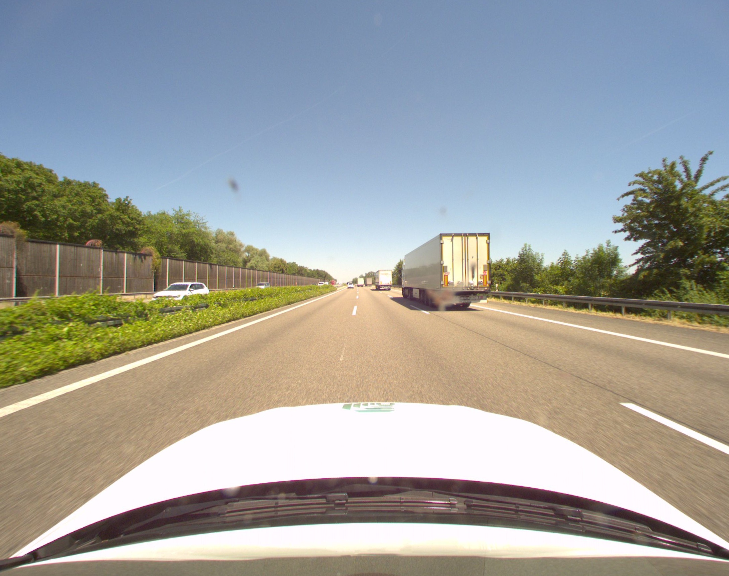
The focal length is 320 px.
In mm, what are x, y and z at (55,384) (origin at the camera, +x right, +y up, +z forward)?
(-4900, -1506, 5180)

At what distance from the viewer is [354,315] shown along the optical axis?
50.7 feet

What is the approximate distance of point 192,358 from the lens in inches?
270

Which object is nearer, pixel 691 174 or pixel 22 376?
pixel 22 376

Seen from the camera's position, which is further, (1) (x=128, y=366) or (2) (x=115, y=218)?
(2) (x=115, y=218)

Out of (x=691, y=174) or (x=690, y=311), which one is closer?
(x=690, y=311)

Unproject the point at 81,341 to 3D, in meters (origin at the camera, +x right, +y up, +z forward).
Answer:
(-6.22, -1.15, 7.14)

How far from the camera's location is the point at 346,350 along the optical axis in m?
7.36

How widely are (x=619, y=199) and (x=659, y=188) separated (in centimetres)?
148

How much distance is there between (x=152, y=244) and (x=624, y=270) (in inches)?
2056

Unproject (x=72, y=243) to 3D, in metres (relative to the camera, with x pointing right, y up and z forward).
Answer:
(-31.97, 4.83, 35.33)

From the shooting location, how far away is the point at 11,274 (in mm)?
24278

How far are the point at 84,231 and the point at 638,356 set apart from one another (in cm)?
4354

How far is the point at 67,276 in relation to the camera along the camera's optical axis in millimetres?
29571

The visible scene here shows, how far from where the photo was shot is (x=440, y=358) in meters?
6.42

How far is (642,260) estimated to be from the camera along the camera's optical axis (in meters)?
15.2

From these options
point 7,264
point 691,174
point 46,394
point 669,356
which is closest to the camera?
point 46,394

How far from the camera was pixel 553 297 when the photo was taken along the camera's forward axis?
18.1 m

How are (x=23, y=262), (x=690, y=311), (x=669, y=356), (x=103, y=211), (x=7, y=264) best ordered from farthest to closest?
1. (x=103, y=211)
2. (x=23, y=262)
3. (x=7, y=264)
4. (x=690, y=311)
5. (x=669, y=356)

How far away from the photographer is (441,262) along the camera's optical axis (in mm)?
16544

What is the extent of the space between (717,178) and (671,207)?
1756 mm

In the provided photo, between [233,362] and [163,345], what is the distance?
329cm

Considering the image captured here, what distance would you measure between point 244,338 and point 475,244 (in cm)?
1140
